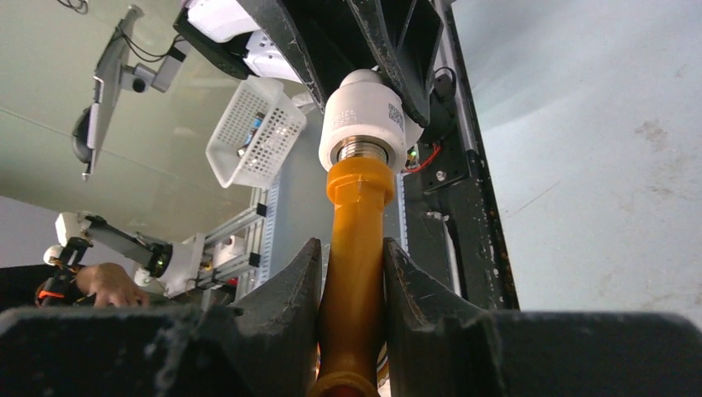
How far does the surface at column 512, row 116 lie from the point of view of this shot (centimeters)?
46.8 cm
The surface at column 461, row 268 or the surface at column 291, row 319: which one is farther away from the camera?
the surface at column 461, row 268
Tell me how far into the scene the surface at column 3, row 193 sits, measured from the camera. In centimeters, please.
158.8 cm
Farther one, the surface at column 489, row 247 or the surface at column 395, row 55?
the surface at column 489, row 247
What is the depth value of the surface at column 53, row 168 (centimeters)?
147.4 cm
